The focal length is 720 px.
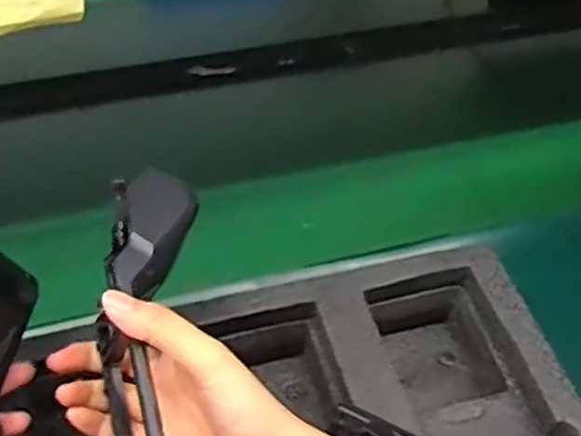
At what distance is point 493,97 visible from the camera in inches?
37.80

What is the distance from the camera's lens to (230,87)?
0.831 m

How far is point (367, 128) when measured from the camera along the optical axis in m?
0.930

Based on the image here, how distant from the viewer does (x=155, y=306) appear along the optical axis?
14.07 inches

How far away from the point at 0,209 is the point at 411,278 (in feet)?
1.645

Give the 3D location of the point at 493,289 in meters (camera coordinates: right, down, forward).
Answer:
(0.139, 0.049, 0.489)

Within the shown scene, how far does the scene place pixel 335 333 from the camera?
0.467 m

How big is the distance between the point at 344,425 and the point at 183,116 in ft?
1.719

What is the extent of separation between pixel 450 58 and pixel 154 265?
61.4cm

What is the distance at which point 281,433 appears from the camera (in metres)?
0.347

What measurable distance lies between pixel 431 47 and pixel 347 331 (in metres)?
0.512

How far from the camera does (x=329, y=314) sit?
47.6cm

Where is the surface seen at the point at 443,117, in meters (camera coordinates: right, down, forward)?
(0.206, -0.134, 0.967)

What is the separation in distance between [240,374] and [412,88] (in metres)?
0.630

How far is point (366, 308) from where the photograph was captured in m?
0.482

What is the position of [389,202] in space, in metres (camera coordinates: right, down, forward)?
(0.093, -0.014, 0.675)

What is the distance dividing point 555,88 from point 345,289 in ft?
2.000

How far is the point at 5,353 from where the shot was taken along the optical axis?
0.397 metres
